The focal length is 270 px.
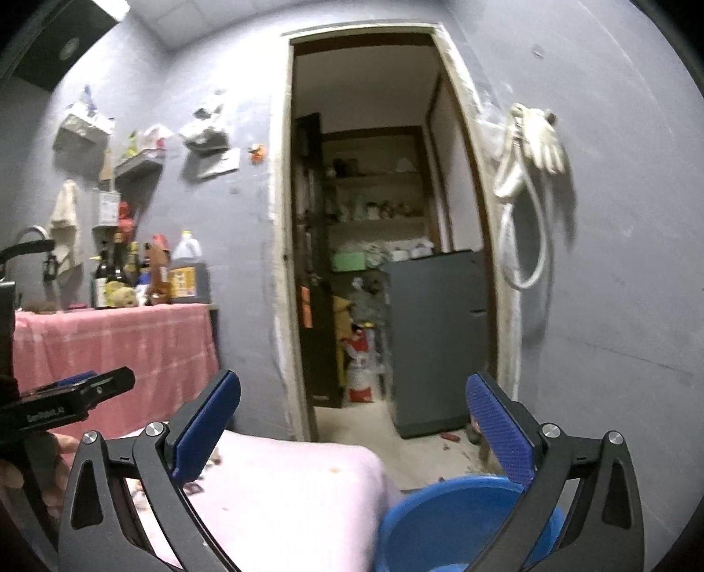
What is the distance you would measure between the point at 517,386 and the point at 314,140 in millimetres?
1832

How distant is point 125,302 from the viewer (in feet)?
1.947

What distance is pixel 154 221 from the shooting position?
84.9cm

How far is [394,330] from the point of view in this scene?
1.139 meters

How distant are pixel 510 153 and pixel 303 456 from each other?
871mm

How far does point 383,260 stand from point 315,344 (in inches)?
30.57

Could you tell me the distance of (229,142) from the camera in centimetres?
81.5

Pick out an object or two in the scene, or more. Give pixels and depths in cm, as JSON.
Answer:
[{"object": "trash", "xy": [194, 486], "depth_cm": 24.4}, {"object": "pink cloth", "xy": [299, 484], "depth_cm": 28.3}, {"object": "blue bucket", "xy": [445, 515], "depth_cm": 33.0}]

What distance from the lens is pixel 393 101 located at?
1658mm

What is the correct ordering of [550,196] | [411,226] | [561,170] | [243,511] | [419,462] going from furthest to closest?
[411,226], [419,462], [550,196], [561,170], [243,511]

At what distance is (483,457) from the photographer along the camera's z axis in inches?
32.91

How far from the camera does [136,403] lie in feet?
1.350

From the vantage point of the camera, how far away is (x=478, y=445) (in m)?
0.976

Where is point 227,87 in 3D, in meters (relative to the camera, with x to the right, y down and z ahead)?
(-0.519, -0.880, 0.818)

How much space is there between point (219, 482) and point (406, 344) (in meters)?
0.962

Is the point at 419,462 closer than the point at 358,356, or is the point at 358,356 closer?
the point at 419,462

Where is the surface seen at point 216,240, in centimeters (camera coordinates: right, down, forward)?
(-44.5, -17.9, 82.2)

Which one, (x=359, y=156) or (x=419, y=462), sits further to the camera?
(x=359, y=156)
